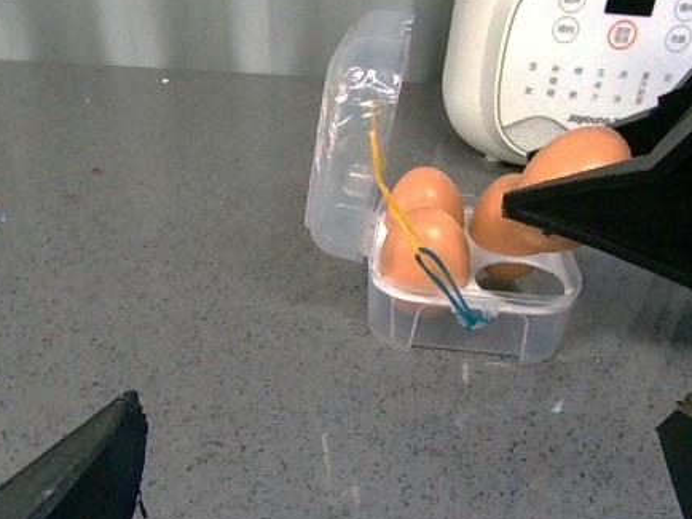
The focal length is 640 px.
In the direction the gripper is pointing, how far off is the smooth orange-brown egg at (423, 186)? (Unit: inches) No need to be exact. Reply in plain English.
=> Depth-wise, along the approach, the smooth orange-brown egg at (423, 186) lies in front of the fingers by 9 in.
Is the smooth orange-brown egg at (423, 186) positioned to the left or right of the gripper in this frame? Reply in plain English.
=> To reach the smooth orange-brown egg at (423, 186), the hand has to go right.
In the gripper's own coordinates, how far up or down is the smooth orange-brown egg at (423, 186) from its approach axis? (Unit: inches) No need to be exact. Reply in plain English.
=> The up/down move of the end effector in its own frame that lines it up with the smooth orange-brown egg at (423, 186) is 2 in down.
